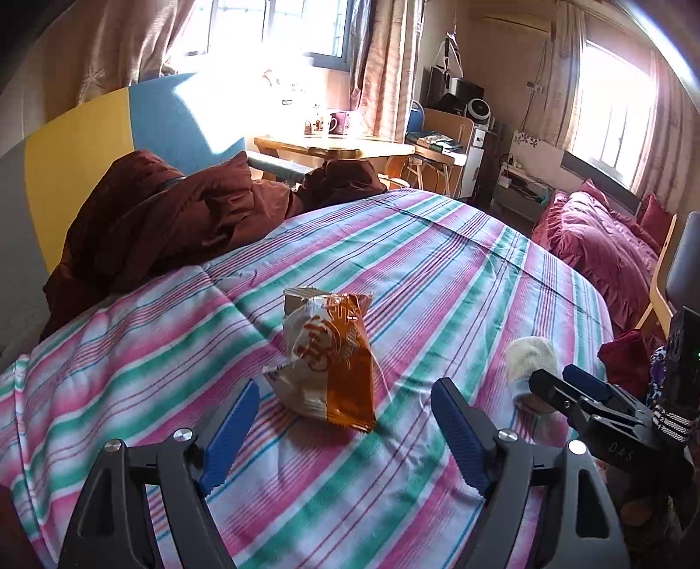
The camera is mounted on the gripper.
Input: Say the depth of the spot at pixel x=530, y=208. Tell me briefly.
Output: Around 192.2 cm.
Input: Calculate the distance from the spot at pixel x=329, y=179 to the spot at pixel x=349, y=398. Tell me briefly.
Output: ~43.7 cm
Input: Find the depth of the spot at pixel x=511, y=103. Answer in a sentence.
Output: I'd say 168.7 cm.
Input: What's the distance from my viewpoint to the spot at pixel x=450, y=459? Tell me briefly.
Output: 16.2 cm or so.
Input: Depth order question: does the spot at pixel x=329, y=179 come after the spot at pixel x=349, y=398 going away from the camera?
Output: Yes
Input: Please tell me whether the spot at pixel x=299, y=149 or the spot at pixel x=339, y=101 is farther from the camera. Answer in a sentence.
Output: It's the spot at pixel x=339, y=101.
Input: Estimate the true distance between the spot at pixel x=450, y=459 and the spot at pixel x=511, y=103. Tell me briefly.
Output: Straight line: 304.0 cm.
